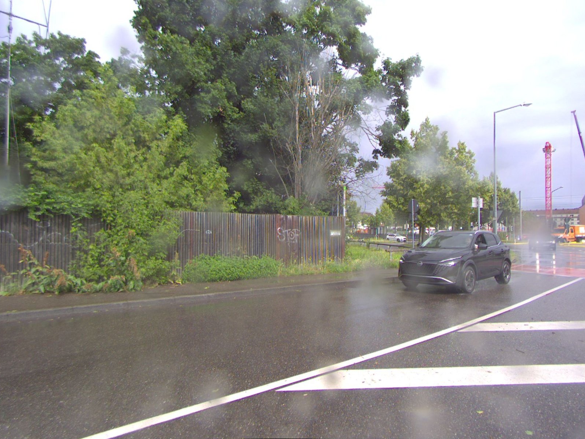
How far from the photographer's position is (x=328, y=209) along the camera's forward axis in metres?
16.6

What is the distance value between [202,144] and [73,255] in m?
6.71

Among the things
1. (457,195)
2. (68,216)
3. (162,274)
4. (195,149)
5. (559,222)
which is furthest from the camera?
(559,222)

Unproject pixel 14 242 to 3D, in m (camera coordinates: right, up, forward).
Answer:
(-6.62, -0.53, 8.43)

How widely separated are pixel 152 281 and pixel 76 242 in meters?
2.14

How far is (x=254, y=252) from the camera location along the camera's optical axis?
12.2m

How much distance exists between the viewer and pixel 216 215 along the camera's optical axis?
1155cm

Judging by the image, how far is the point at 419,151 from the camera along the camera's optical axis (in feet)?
124

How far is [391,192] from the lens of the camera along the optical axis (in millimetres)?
39696

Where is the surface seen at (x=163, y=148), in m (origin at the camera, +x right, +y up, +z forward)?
(-4.48, 2.36, 12.38)

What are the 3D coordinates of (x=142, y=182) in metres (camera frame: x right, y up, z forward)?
(-4.93, 1.18, 11.68)

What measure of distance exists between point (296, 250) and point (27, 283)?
815cm

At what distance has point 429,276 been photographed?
9.93 meters

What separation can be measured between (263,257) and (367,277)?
344cm

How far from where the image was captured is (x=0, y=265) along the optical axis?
7.97m

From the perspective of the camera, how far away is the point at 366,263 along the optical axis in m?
14.3

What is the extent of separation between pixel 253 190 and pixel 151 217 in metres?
6.26

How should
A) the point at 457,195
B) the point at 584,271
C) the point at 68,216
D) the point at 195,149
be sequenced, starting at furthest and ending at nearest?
the point at 457,195 → the point at 584,271 → the point at 195,149 → the point at 68,216

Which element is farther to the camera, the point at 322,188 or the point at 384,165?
the point at 384,165

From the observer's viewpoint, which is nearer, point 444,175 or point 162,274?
point 162,274

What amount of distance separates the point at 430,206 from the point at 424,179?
267cm

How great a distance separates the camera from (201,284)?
10279 mm

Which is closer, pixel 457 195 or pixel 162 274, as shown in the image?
pixel 162 274
